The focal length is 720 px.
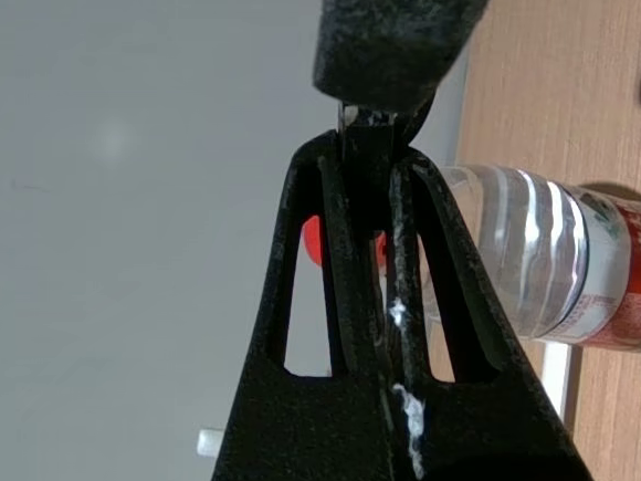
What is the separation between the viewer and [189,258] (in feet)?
1.425

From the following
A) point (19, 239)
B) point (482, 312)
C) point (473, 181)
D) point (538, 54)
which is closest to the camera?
point (482, 312)

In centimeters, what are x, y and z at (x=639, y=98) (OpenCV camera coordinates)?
(18.3, -8.1, 41.0)

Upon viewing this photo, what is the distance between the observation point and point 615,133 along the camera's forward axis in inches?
16.62

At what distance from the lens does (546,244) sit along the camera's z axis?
0.272m

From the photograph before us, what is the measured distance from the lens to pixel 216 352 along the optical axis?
44.7cm

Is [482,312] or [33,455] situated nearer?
[482,312]

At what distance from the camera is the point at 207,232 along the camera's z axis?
17.30 inches

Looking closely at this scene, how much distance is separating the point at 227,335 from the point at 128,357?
0.063m

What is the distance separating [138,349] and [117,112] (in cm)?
13.9

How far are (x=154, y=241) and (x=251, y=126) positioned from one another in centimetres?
9.5

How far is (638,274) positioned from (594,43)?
0.698ft

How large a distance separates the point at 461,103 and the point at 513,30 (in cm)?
6.7

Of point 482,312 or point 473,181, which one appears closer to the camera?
point 482,312

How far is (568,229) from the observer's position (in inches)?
10.89

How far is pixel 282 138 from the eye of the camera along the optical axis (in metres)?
0.463

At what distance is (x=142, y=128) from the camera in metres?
0.414

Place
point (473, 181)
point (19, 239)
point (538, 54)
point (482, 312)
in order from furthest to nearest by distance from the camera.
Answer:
point (538, 54), point (19, 239), point (473, 181), point (482, 312)

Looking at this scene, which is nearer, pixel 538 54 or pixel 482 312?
pixel 482 312

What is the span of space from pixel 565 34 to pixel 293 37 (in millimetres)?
179

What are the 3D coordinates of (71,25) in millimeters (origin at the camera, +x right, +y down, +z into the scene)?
(-139, -120, 390)

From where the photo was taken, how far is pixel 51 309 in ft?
1.297

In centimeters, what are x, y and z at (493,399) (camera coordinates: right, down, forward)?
(2.0, 1.8, 8.3)
